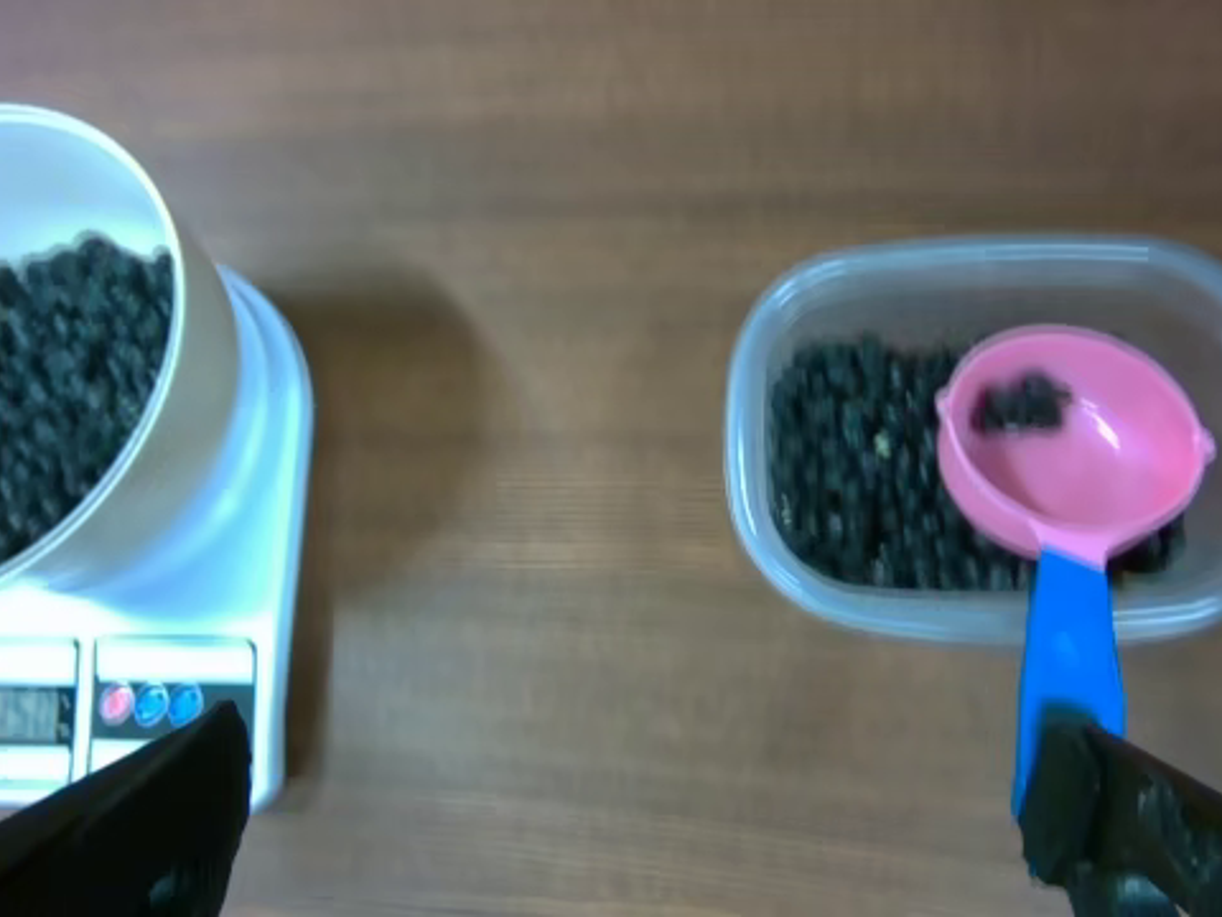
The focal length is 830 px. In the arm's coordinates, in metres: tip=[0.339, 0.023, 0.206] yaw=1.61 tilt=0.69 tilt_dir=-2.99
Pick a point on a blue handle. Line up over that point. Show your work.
Blue handle: pixel (1070, 658)
Where the gripper would land: (704, 700)
Error right in the image ≈ 0.098 m
Error up in the image ≈ 0.013 m
Image right, in the arm's axes = (cos(yaw), sin(yaw)) = (cos(1.61), sin(1.61)) = (-0.039, 0.999)
Image up, in the arm's axes = (-sin(yaw), cos(yaw)) = (-0.999, -0.039)
Move = error right · image right + error up · image up = 0.098 · (-0.039, 0.999) + 0.013 · (-0.999, -0.039) = (-0.017, 0.097) m
Goal = tip + move = (0.339, 0.023) + (-0.017, 0.097) = (0.322, 0.120) m
Length of the move = √((-0.017)² + 0.097²) = 0.098 m
Lined up to begin with (within 0.02 m)? 0.098 ≥ 0.02, so no
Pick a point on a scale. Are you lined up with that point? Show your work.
Scale: pixel (57, 676)
Where the gripper would land: (704, 700)
Error right in the image ≈ -0.245 m
Error up in the image ≈ 0.006 m
Image right, in the arm's axes = (cos(yaw), sin(yaw)) = (cos(1.61), sin(1.61)) = (-0.039, 0.999)
Image up, in the arm's axes = (-sin(yaw), cos(yaw)) = (-0.999, -0.039)
Move = error right · image right + error up · image up = -0.245 · (-0.039, 0.999) + 0.006 · (-0.999, -0.039) = (0.004, -0.245) m
Goal = tip + move = (0.339, 0.023) + (0.004, -0.245) = (0.343, -0.222) m
Length of the move = √(0.004² + (-0.245)²) = 0.245 m
Lined up (within 0.02 m)? 0.245 ≥ 0.02, so no
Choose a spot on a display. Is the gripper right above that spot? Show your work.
Display: pixel (11, 714)
Where the gripper would land: (704, 700)
Error right in the image ≈ -0.264 m
Error up in the image ≈ -0.009 m
Image right, in the arm's axes = (cos(yaw), sin(yaw)) = (cos(1.61), sin(1.61)) = (-0.039, 0.999)
Image up, in the arm's axes = (-sin(yaw), cos(yaw)) = (-0.999, -0.039)
Move = error right · image right + error up · image up = -0.264 · (-0.039, 0.999) + (-0.009) · (-0.999, -0.039) = (0.019, -0.263) m
Goal = tip + move = (0.339, 0.023) + (0.019, -0.263) = (0.358, -0.240) m
Length of the move = √(0.019² + (-0.263)²) = 0.264 m
Lined up (within 0.02 m)? 0.264 ≥ 0.02, so no
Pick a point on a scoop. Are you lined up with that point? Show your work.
Scoop: pixel (1075, 487)
Where the gripper would land: (704, 700)
Error right in the image ≈ 0.126 m
Error up in the image ≈ 0.070 m
Image right, in the arm's axes = (cos(yaw), sin(yaw)) = (cos(1.61), sin(1.61)) = (-0.039, 0.999)
Image up, in the arm's axes = (-sin(yaw), cos(yaw)) = (-0.999, -0.039)
Move = error right · image right + error up · image up = 0.126 · (-0.039, 0.999) + 0.070 · (-0.999, -0.039) = (-0.075, 0.123) m
Goal = tip + move = (0.339, 0.023) + (-0.075, 0.123) = (0.264, 0.146) m
Length of the move = √((-0.075)² + 0.123²) = 0.144 m
Lined up (within 0.02 m)? 0.144 ≥ 0.02, so no
